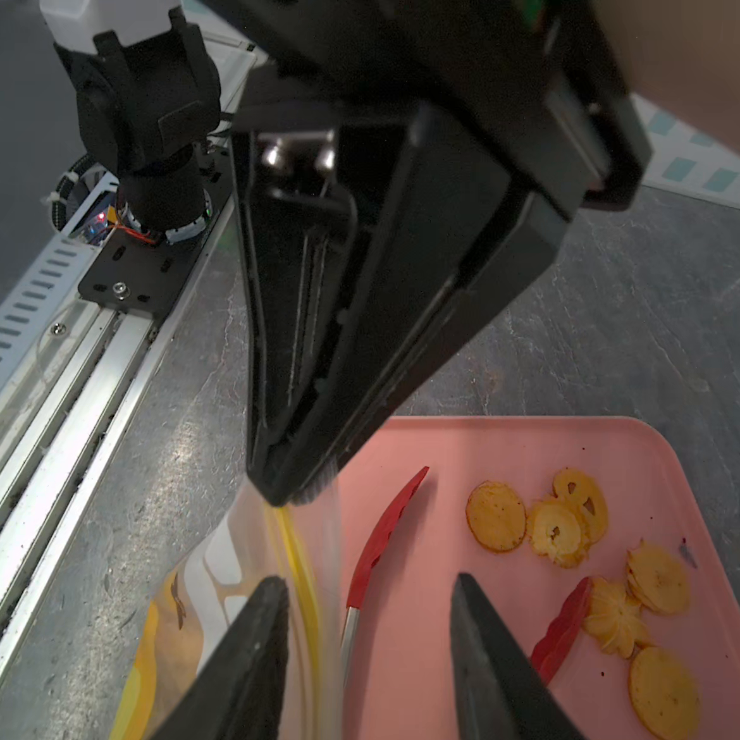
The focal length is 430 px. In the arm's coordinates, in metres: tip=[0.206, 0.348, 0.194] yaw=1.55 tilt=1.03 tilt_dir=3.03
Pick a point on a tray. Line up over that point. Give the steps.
Tray: at (428, 690)
Where the gripper would land: (322, 637)
Gap right in the image ≈ 0.062 m
Gap up in the image ≈ -0.024 m
Image right, in the arm's axes = (cos(yaw), sin(yaw)) = (cos(1.55), sin(1.55)) = (0.021, 1.000)
Image up, in the arm's axes = (-sin(yaw), cos(yaw)) = (-1.000, 0.021)
Move = gap right × image right + gap up × image up = 0.062 × (0.021, 1.000) + (-0.024) × (-1.000, 0.021) = (0.025, 0.061) m
Goal = tip + move = (0.206, 0.348) + (0.025, 0.061) = (0.231, 0.409) m
Length of the move = √(0.025² + 0.061²) = 0.066 m
Lined up before moving (within 0.02 m)? 0.066 ≥ 0.02, so no
